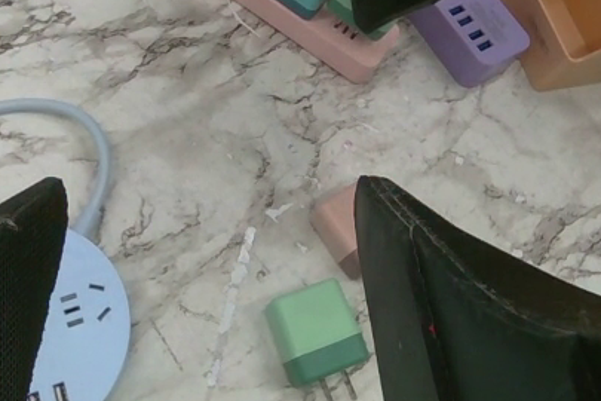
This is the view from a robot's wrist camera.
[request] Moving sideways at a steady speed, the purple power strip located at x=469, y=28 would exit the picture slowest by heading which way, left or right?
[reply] left
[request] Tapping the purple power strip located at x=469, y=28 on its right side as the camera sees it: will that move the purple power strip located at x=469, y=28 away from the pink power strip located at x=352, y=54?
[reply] no
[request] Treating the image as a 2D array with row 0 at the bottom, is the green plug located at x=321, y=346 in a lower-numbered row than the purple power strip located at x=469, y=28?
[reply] yes
